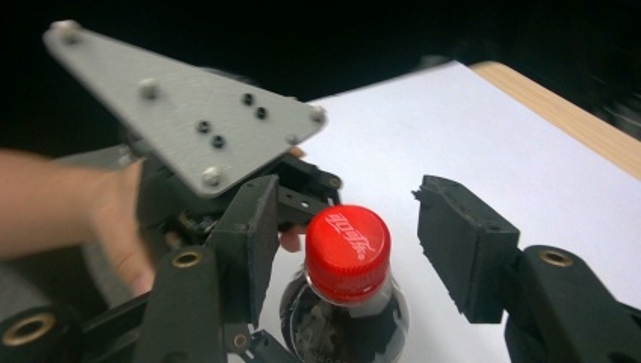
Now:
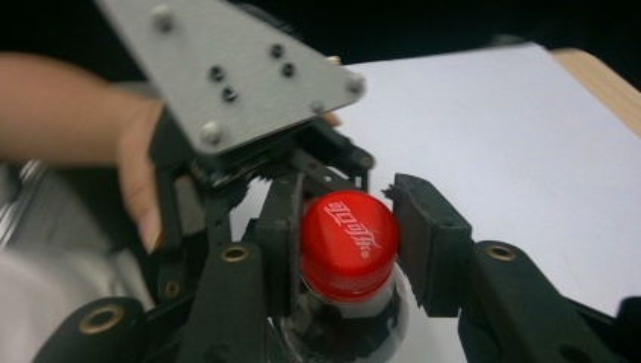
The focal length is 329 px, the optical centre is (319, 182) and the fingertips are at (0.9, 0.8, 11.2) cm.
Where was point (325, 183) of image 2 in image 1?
[303, 209]
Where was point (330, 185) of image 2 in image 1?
[307, 209]
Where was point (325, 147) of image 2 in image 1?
[296, 177]
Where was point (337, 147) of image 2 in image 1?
[306, 174]
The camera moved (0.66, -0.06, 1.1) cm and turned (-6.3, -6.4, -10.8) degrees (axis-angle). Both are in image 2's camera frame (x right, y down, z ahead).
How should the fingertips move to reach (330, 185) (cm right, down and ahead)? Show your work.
In image 1: (307, 209)
Lens distortion: small
Corrected for the turn = (307, 209) rotated by (6.3, 6.4, 10.8) degrees = (342, 174)
Parallax in x = 342 - 330 = 12 px
Pixels from centre = 342 - 319 = 23 px
Depth = (focal length * move right - pixels from centre * move ahead) / parallax = (329 * 0.66 - 23 * 1.1) / 12 = (217.14 - 25.3) / 12 = 191.84 / 12 = 16.0 cm
Right of the camera = (x - centre x) * depth / focal length = (330 - 319) * 16.0 / 329 = 0.5 cm
Down from the camera = (y - centre y) * depth / focal length = (185 - 182) * 16.0 / 329 = 0.1 cm
From the fingertips = (right, down, depth) - fingertips = (0.5, 0.1, 16.0) - (0.9, 0.8, 11.2) = (-0.4, -0.7, 4.8) cm
If I closed now, would that point be between the fingertips? no
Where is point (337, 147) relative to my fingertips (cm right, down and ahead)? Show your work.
In image 1: (306, 174)
Lens distortion: small
Corrected for the turn = (306, 174) rotated by (6.3, 6.4, 10.8) degrees = (348, 139)
Parallax in x = 348 - 337 = 11 px
Pixels from centre = 348 - 319 = 29 px
Depth = (focal length * move right - pixels from centre * move ahead) / parallax = (329 * 0.66 - 29 * 1.1) / 11 = (217.14 - 31.9) / 11 = 185.24 / 11 = 16.8 cm
Right of the camera = (x - centre x) * depth / focal length = (337 - 319) * 16.8 / 329 = 0.9 cm
Down from the camera = (y - centre y) * depth / focal length = (147 - 182) * 16.8 / 329 = -1.8 cm
From the fingertips = (right, down, depth) - fingertips = (0.9, -1.8, 16.8) - (0.9, 0.8, 11.2) = (0.0, -2.6, 5.6) cm
If I closed now, would that point be between the fingertips? no
